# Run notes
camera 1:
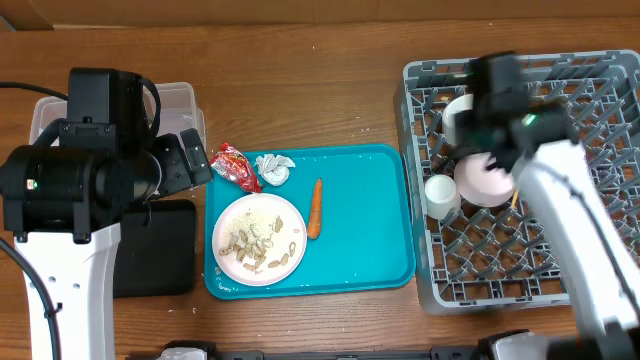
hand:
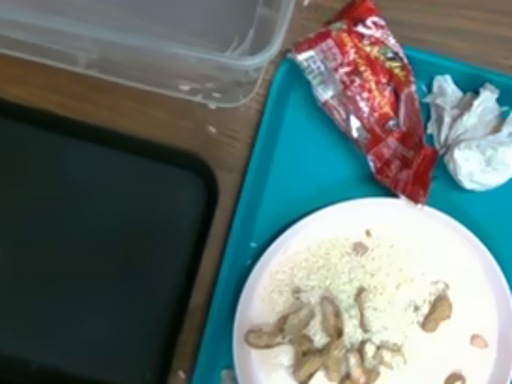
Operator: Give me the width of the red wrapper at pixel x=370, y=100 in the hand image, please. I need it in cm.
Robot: 5.5 cm.
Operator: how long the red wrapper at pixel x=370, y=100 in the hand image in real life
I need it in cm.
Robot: 12.0 cm.
